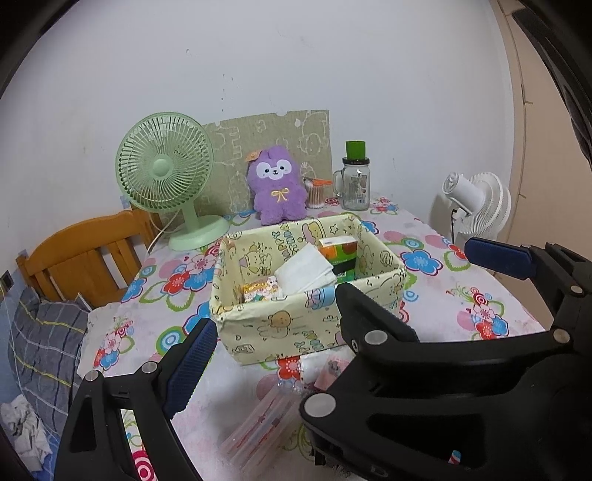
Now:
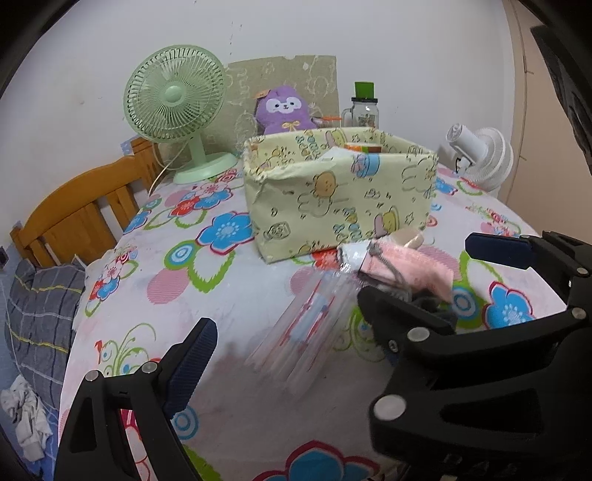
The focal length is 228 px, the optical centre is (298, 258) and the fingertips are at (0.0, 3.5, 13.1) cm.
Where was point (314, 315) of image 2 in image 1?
[266, 426]
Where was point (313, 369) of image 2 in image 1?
[264, 462]
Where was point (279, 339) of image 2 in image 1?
[238, 442]
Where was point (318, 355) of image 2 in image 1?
[267, 454]
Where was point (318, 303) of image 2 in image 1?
[270, 417]
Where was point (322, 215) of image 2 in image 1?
[283, 337]
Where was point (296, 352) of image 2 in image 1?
[250, 451]
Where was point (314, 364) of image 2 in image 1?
[264, 459]
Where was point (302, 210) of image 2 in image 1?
[263, 335]
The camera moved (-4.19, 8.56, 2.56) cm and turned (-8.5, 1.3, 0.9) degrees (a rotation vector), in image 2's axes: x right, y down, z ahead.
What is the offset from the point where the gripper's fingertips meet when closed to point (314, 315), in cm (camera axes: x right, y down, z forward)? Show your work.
In image 1: (266, 426)
Lens distortion: too large to triangulate
Depth by eye ≈ 15.7 cm
Right of the camera = (x - centre x) × depth / focal length = (314 - 298) × 15.7 / 228 = 1.1 cm
Down from the camera = (y - centre y) × depth / focal length = (315 - 258) × 15.7 / 228 = 3.9 cm
Offset = (right, down, depth) - fingertips = (1.1, 3.9, 15.7) - (0.0, 3.5, 13.1) = (1.1, 0.4, 2.6) cm
Between the fingers? no
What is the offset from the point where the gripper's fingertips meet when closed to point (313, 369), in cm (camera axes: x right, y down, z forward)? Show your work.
In image 1: (264, 462)
Lens distortion: too large to triangulate
Depth by eye ≈ 13.9 cm
Right of the camera ≈ 1.0 cm
Down from the camera ≈ 7.4 cm
Offset = (right, down, depth) - fingertips = (1.0, 7.4, 13.9) - (0.0, 3.5, 13.1) = (1.0, 3.9, 0.8) cm
Between the fingers? no
